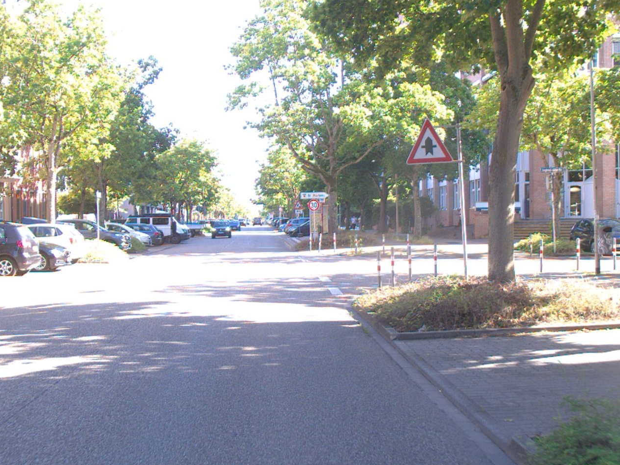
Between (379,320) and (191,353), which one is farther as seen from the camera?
(379,320)

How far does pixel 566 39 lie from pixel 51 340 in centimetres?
949

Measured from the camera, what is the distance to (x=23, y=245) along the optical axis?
23135 mm

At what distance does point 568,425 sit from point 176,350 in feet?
18.5

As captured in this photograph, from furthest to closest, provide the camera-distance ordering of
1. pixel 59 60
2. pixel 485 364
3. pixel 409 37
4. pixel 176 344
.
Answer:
pixel 59 60 → pixel 409 37 → pixel 176 344 → pixel 485 364

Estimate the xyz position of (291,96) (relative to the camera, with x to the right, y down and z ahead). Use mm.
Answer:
(-1053, -7104, 43418)

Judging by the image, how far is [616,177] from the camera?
165 feet

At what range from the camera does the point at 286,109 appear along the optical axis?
4415 centimetres

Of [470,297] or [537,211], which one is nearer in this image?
[470,297]

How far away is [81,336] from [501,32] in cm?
793

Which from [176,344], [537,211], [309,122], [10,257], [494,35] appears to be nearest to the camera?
[176,344]

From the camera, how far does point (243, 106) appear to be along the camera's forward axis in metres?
38.9

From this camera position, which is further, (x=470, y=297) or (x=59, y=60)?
(x=59, y=60)

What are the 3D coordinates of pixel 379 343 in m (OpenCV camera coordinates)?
(0.91, 1.37, 10.36)

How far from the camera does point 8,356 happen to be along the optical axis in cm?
948

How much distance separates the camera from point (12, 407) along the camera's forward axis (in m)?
6.65

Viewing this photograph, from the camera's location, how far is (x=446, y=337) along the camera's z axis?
10341 mm

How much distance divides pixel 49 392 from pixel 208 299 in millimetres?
8504

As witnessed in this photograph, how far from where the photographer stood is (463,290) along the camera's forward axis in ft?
38.3

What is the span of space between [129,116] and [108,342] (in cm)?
3008

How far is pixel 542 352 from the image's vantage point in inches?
358

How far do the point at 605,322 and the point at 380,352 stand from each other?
3331 mm

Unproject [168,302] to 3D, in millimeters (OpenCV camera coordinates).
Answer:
(-2680, 1272, 15001)
